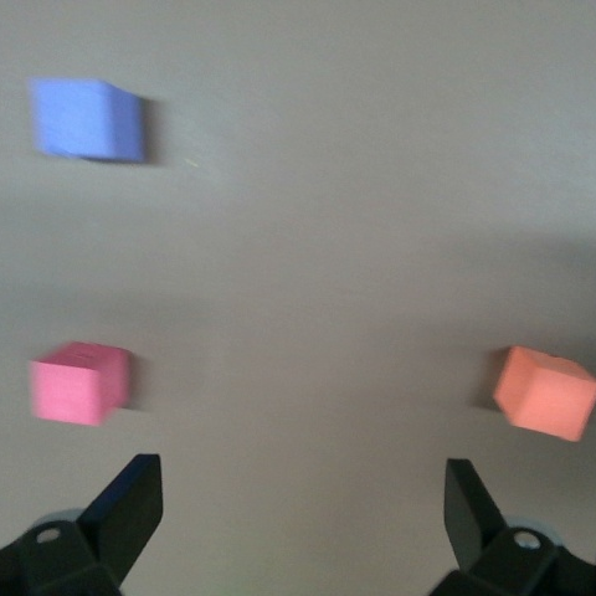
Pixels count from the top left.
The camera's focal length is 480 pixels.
Suppose the purple-blue cube @ (x=88, y=118) and a cup placed at the exact middle of the image trade positions. Which way does the purple-blue cube @ (x=88, y=118) travel, right or left?
=> Right
Which way, left or right, should the view swing so the shot moves off the purple-blue cube @ (x=88, y=118) and onto the small matte orange foam cube @ (x=546, y=394)?
=> Right
If the image is split into two equal columns numbered 0 and 1 from the left, which holds the small matte orange foam cube @ (x=546, y=394), column 0 or column 1?
=> Column 1
Right or left: which direction should I push the pinkish-red cube @ (x=80, y=381) to widen its gap from the photo's centre line?
=> Left
